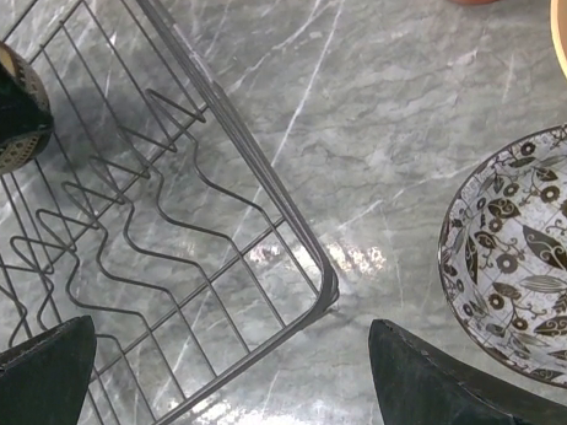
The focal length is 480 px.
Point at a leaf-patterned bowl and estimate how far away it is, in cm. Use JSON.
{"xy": [544, 259], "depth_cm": 25.3}
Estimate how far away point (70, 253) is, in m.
0.434
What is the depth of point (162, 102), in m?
0.405
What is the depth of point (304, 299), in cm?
32.4
